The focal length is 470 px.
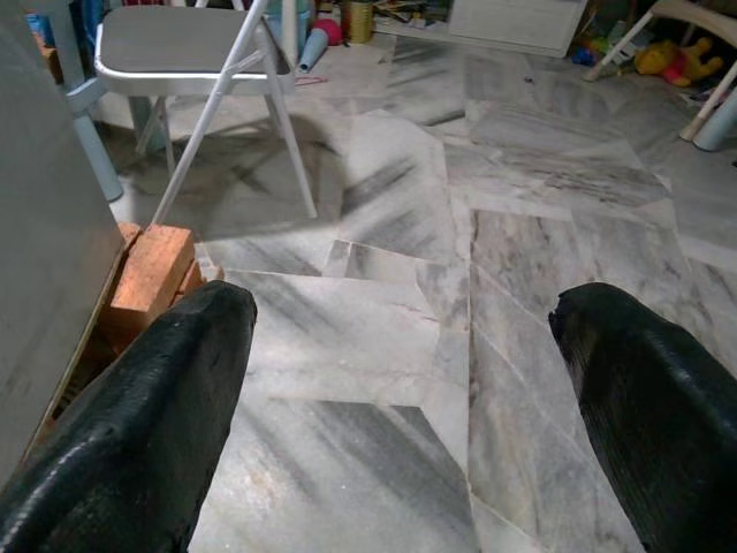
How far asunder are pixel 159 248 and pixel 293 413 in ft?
1.223

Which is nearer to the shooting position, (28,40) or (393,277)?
(28,40)

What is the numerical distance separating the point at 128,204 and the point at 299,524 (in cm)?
85.5

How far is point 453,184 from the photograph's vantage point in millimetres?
1346

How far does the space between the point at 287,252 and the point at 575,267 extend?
71.0 cm

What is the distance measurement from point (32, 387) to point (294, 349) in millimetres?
452

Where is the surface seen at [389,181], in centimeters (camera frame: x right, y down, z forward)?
(6.0, -25.3, 132.0)

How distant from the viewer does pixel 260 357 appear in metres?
0.904

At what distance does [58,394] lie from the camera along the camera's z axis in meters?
0.586

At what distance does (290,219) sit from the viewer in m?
1.168

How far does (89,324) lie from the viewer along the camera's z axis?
0.662 meters

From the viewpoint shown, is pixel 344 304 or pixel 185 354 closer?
pixel 185 354

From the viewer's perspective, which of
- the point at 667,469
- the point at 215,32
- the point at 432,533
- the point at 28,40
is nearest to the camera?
the point at 667,469

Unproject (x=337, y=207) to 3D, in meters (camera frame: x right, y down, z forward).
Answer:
(-0.079, -0.165, 1.216)

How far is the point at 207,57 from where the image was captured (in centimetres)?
91.5

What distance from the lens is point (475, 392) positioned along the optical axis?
904 millimetres

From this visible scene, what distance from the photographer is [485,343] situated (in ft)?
3.212

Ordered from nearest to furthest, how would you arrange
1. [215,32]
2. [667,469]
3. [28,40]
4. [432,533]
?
[667,469], [28,40], [432,533], [215,32]

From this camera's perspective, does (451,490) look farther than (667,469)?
Yes

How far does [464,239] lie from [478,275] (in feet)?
0.414

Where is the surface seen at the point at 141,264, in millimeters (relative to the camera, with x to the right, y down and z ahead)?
(-381, -12, 783)

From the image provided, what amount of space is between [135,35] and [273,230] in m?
0.489

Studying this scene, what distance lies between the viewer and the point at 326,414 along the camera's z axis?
33.27 inches
